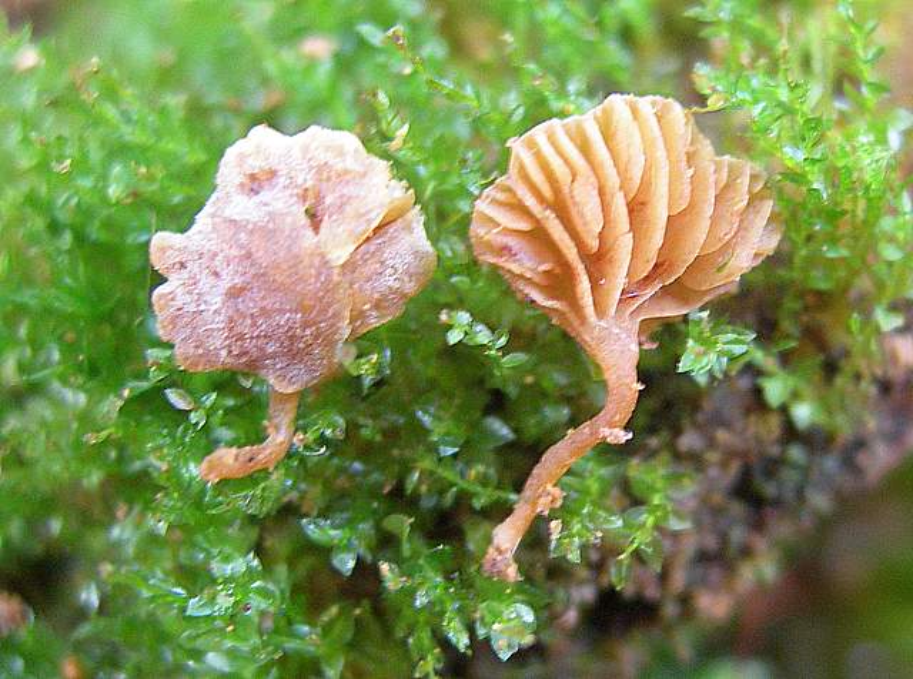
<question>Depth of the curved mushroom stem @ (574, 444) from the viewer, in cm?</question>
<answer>5.3</answer>
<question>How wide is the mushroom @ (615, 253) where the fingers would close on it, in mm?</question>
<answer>9</answer>
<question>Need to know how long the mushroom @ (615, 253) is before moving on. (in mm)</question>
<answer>18</answer>
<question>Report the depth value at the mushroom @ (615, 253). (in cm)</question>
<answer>5.1</answer>
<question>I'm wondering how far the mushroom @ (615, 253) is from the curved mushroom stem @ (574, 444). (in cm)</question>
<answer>0.7</answer>
